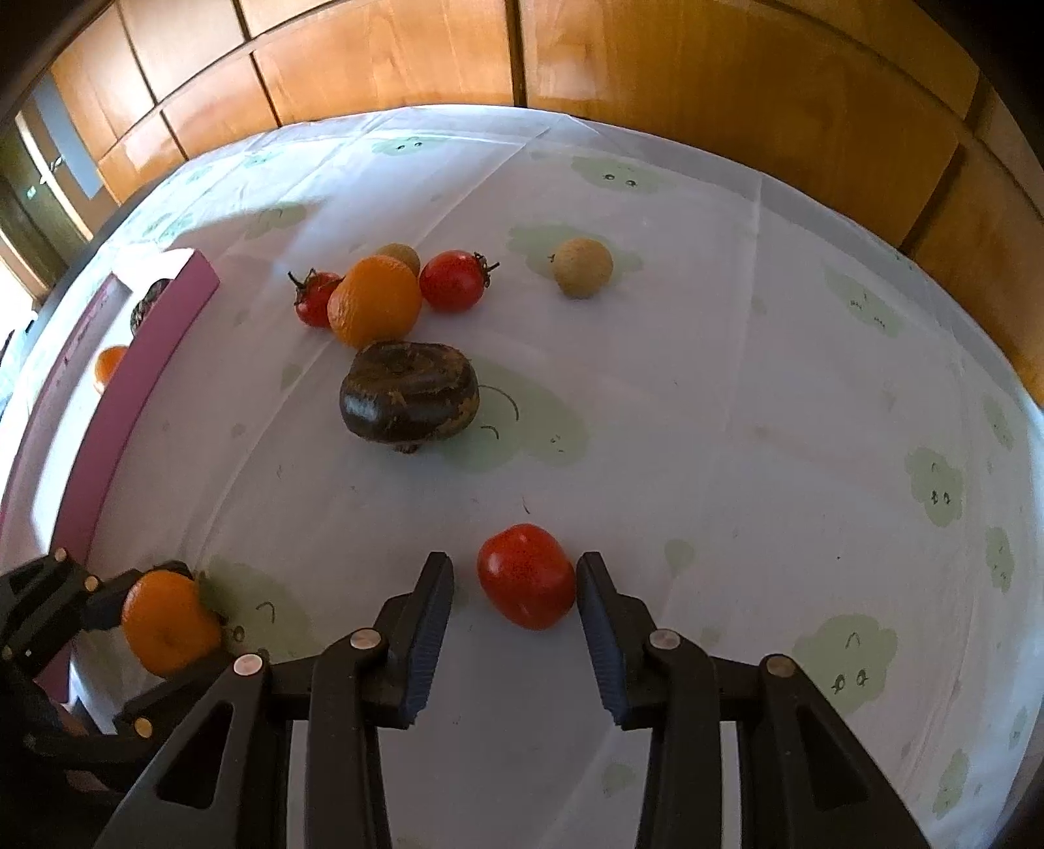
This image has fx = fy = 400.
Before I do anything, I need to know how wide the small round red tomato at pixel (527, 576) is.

0.025 meters

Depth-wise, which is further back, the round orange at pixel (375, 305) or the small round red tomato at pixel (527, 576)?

The round orange

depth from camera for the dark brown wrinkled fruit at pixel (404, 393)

0.115 meters

